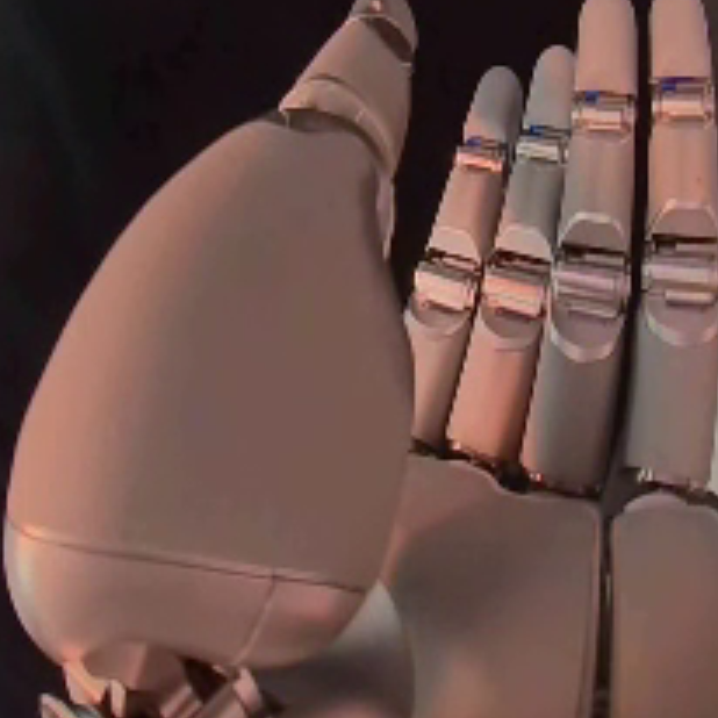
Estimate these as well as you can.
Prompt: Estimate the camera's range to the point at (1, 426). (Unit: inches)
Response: 28.9 inches

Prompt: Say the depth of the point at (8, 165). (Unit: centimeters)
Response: 65.8 centimeters

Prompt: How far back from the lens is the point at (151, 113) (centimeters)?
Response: 59.0 centimeters

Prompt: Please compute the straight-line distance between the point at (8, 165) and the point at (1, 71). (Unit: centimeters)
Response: 15.1 centimeters

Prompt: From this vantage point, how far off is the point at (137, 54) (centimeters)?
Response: 58.2 centimeters

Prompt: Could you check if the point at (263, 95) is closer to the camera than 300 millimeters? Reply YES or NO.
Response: NO

